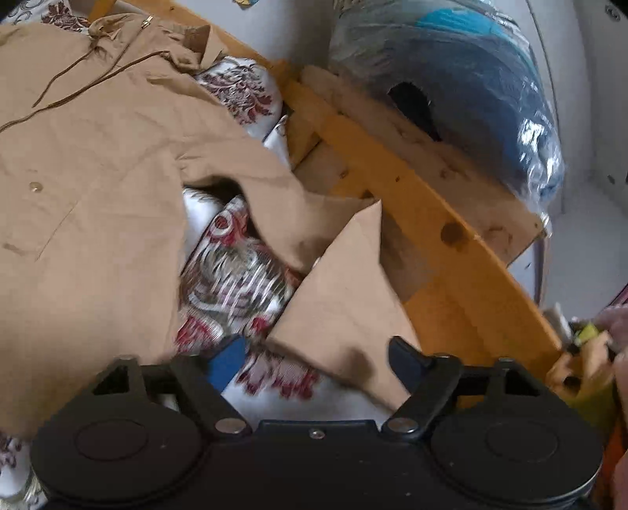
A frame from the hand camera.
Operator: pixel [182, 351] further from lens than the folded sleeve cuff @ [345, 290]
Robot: no
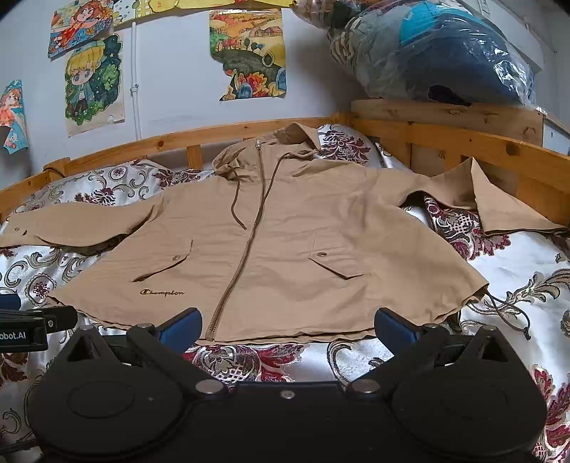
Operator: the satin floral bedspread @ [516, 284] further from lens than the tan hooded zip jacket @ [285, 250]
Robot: no
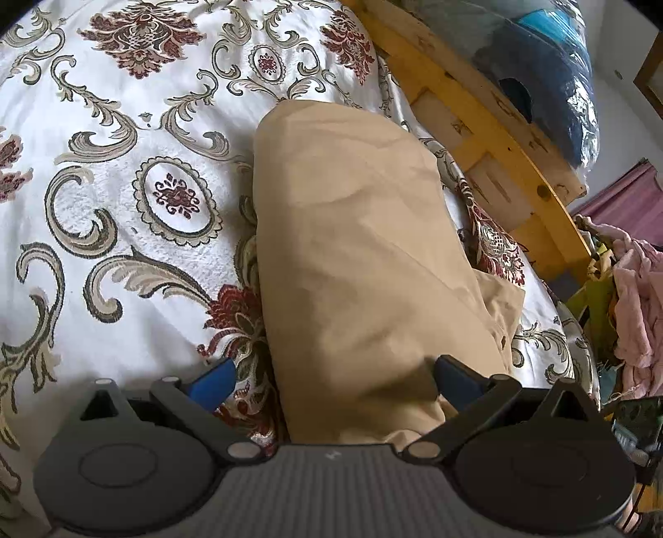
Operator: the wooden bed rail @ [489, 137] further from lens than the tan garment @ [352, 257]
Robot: yes
